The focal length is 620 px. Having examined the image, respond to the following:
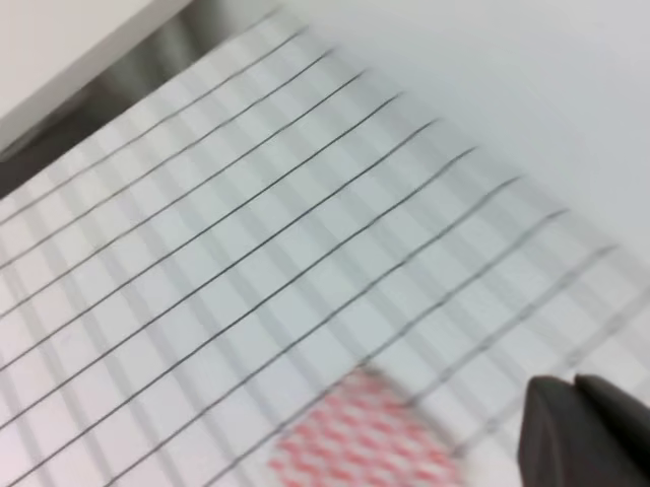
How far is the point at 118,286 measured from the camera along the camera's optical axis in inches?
20.52

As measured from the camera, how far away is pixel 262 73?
0.604 m

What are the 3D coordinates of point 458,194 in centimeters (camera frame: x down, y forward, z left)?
(-5.5, 50.9, -11.9)

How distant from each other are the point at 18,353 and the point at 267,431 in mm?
220

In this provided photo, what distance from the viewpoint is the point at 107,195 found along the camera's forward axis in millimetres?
567

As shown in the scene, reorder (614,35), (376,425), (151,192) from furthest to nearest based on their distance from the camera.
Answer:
(151,192), (376,425), (614,35)

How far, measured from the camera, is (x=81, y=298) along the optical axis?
52.1 centimetres

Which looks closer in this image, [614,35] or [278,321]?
[614,35]

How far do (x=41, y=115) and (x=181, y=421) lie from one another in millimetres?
358

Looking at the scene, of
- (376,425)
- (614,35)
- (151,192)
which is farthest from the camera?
(151,192)

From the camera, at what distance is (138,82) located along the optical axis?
0.683m

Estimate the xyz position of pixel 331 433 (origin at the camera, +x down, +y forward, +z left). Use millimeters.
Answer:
(122, 437, -13)

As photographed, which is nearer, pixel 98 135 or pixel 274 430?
pixel 274 430

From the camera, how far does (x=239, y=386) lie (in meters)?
0.468

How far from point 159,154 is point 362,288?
0.237 m

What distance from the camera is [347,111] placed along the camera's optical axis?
567mm

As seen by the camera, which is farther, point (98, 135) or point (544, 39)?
point (98, 135)

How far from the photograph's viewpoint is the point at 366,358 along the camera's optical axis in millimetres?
461

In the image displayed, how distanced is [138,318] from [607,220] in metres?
0.366

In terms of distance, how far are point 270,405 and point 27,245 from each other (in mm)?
272

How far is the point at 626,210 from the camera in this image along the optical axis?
0.421 meters

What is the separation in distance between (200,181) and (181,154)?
0.038m

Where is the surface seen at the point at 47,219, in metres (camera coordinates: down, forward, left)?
(-0.038, 0.565, 0.242)
